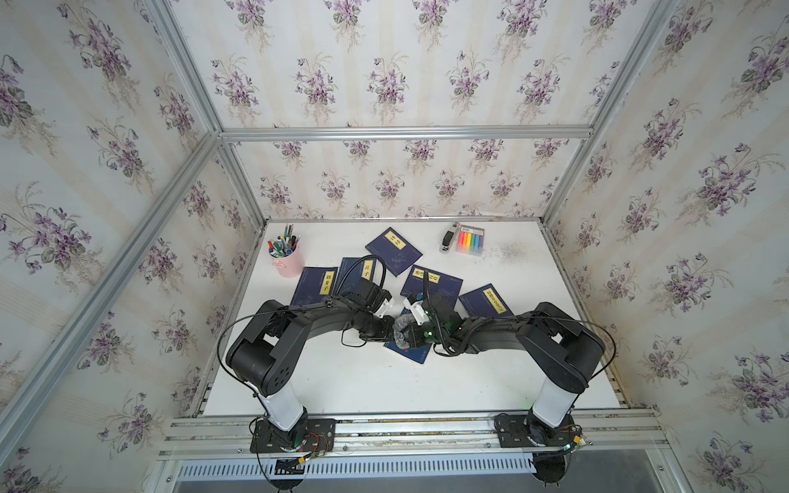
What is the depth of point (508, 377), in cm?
84.5
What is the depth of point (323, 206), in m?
1.226
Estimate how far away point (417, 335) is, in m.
0.810
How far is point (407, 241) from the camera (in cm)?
113.8
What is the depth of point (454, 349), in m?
0.692
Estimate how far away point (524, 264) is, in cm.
110.9
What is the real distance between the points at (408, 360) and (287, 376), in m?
0.447
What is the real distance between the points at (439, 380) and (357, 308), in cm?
34.1
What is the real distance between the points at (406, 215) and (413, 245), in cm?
19.5
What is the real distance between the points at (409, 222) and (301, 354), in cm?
83.9
